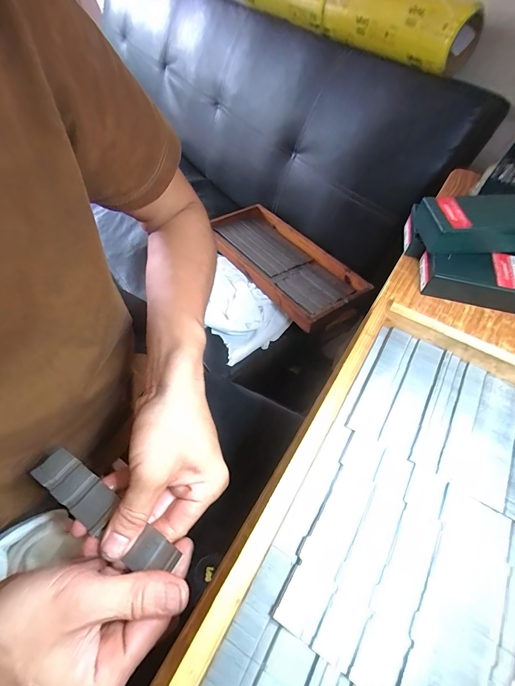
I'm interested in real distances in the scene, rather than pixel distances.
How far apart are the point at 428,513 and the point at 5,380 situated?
1.061ft

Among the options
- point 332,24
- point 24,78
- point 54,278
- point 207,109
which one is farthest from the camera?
point 207,109

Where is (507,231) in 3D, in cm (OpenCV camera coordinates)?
(26.0, -11.6, 32.9)

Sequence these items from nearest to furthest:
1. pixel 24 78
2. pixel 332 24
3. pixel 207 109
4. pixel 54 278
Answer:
pixel 24 78 < pixel 54 278 < pixel 332 24 < pixel 207 109

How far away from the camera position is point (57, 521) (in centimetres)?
29.7

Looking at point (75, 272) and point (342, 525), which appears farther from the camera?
point (75, 272)

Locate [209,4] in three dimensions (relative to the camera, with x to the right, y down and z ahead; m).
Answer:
(-0.153, -1.085, 1.015)

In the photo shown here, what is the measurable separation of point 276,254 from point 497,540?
2.320 feet

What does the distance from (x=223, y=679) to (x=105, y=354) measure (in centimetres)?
25.2

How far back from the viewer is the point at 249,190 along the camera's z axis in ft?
3.32

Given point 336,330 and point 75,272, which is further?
point 336,330

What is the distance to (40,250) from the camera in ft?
0.72

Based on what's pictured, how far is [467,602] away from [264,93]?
1.10 m

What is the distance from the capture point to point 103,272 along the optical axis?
272 millimetres

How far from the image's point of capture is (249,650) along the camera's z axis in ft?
0.61

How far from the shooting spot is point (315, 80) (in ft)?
2.37

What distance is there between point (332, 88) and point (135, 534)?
2.781 feet

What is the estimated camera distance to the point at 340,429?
0.26 meters

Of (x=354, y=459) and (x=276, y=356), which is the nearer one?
(x=354, y=459)

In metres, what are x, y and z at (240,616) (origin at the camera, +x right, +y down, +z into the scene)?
(-0.010, 0.167, 0.192)

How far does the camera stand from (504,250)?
34.8 centimetres

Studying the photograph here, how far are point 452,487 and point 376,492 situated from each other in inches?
2.27

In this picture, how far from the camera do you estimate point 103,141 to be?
0.24 m
